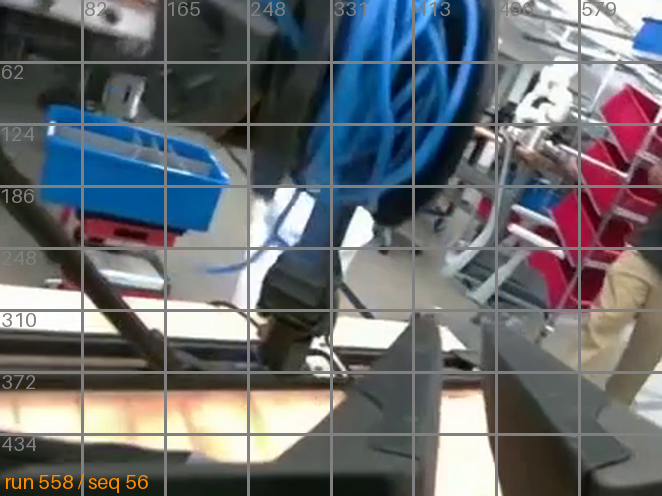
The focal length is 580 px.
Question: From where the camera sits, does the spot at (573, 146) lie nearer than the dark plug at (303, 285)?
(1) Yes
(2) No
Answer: 2

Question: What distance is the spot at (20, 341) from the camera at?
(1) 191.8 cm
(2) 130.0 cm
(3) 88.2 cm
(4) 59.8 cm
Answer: 4

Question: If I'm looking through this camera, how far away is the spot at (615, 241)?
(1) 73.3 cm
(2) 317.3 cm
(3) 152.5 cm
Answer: 2

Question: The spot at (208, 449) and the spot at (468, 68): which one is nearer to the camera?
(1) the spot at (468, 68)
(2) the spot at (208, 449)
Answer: 1

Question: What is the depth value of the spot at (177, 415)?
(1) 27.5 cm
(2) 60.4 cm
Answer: 2

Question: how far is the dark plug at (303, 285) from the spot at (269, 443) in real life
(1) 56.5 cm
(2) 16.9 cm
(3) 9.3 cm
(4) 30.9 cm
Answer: 2

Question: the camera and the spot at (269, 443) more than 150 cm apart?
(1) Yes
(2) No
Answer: 2

